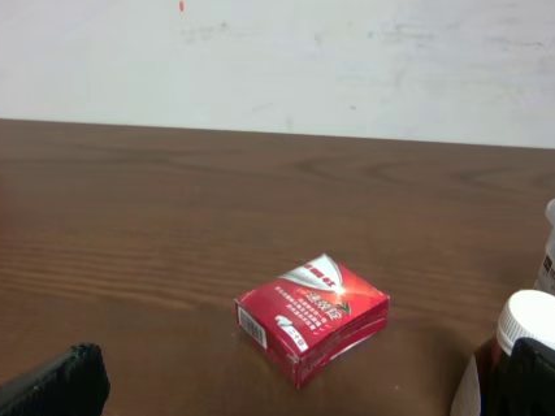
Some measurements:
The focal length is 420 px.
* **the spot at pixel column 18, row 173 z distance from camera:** 20.8 in
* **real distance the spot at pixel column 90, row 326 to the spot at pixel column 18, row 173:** 11.9 in
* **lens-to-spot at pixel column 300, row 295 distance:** 11.5 in
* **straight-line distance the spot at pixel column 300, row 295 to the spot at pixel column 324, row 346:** 1.5 in
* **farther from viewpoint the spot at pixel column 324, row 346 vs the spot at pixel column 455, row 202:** the spot at pixel column 455, row 202
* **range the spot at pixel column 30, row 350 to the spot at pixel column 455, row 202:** 16.7 in
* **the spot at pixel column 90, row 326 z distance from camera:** 12.6 in
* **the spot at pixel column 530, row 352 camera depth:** 3.0 in
